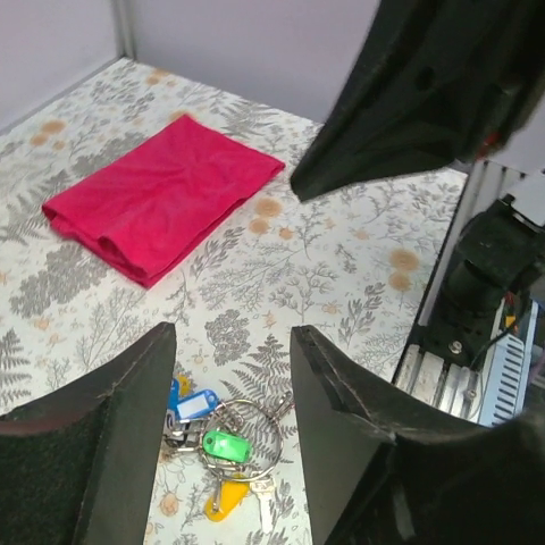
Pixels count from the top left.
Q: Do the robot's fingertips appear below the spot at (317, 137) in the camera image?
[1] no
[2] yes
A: 2
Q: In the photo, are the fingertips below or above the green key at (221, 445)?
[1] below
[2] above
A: 2
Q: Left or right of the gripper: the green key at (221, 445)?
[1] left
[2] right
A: 1
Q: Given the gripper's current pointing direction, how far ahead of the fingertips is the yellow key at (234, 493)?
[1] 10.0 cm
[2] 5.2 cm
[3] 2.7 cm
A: 3
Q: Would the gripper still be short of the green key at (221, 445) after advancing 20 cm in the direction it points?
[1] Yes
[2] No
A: 2
